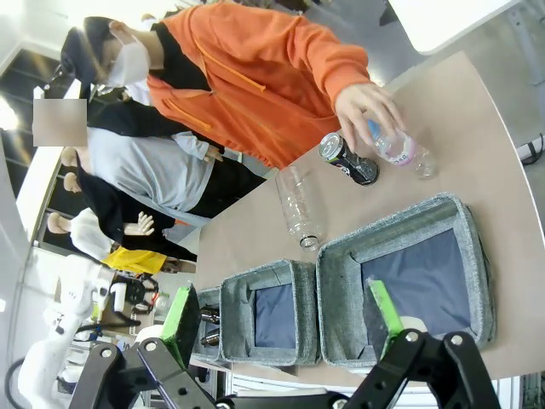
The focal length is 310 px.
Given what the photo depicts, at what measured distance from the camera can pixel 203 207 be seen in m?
1.353

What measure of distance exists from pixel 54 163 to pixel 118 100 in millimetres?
4722

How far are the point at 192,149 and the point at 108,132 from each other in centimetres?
37.1

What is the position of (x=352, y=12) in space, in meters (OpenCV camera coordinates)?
(0.694, -1.743, 2.269)

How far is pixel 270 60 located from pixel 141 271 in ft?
7.209

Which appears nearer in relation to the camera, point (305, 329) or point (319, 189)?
point (305, 329)

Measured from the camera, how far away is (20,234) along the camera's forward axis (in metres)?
3.401

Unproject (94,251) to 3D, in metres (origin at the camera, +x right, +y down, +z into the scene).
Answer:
(-1.430, 0.327, 2.173)

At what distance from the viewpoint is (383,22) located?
1906mm

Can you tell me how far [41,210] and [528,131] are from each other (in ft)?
20.028

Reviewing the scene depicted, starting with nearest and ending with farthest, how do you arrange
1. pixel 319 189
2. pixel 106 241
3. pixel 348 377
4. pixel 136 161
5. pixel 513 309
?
pixel 513 309 → pixel 348 377 → pixel 319 189 → pixel 136 161 → pixel 106 241

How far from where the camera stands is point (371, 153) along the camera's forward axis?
25.25 inches

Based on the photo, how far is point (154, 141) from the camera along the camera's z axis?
1205 millimetres

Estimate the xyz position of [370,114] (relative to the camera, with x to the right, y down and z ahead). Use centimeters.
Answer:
(15.4, -15.2, 45.6)

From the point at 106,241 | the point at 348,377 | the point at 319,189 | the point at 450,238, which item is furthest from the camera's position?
the point at 106,241

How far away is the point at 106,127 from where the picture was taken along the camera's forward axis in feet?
3.652

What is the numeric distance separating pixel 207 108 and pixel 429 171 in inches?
21.84

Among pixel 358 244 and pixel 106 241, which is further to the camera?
pixel 106 241

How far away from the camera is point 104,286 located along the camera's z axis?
2.604 ft

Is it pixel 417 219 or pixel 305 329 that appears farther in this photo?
pixel 305 329

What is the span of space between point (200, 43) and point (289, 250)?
21.98 inches

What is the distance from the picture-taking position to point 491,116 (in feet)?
1.393

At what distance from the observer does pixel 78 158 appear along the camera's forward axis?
3.751 feet
